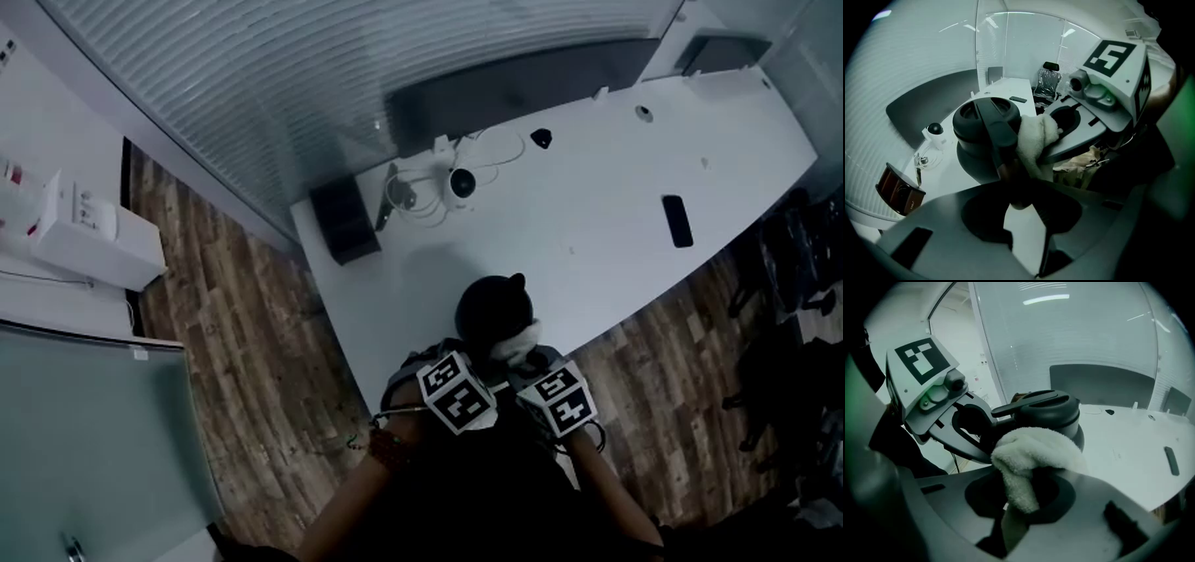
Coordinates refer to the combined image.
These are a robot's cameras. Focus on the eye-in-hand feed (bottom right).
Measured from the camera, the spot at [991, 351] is 48 cm away.
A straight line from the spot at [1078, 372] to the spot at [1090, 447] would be 40 cm long.
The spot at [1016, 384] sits 59 cm from the camera.
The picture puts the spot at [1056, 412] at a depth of 8 cm.
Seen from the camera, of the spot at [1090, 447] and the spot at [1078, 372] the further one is the spot at [1078, 372].
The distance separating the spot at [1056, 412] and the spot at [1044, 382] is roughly 53 cm.
